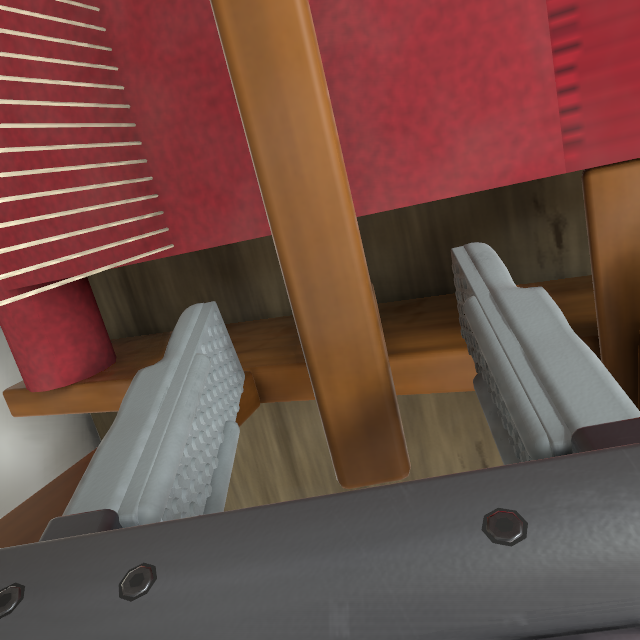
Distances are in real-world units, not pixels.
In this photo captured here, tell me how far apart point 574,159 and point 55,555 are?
19.5cm

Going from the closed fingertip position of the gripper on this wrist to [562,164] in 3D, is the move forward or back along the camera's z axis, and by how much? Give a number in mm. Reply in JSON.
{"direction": "forward", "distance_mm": 38}

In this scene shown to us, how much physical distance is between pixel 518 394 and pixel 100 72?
9.68 inches

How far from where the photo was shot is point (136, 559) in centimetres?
6.6

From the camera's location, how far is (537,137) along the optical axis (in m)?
0.191

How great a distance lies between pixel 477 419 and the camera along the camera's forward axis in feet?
1.161

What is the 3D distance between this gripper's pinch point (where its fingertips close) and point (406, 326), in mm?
141

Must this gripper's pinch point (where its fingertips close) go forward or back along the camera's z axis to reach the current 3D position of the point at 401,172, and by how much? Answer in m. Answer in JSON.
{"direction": "forward", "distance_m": 0.059}

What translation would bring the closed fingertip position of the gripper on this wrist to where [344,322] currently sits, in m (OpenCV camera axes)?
(0.000, 0.002, -0.028)

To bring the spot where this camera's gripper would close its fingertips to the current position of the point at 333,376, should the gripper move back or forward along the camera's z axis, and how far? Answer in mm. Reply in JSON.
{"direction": "back", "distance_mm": 24}

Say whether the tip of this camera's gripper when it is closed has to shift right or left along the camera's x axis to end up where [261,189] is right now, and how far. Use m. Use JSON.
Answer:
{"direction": "left", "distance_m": 0.019}

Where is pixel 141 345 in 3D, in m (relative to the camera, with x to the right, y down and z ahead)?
(-0.135, 0.019, 0.399)

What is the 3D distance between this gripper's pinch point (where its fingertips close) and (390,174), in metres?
0.088

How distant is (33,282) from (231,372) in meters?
0.217

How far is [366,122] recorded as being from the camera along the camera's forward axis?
0.211 meters

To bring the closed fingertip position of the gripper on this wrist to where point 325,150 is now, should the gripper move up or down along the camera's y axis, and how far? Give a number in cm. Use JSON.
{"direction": "up", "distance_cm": 3.6}

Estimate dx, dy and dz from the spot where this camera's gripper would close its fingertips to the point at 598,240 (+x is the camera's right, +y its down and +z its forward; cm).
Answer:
(9.7, -2.8, 4.2)

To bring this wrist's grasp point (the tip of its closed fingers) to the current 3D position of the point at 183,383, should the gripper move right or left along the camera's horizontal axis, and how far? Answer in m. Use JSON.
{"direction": "left", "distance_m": 0.036}

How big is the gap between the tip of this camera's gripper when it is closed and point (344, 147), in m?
0.095

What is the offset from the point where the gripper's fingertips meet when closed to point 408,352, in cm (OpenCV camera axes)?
(3.6, 1.6, 9.6)
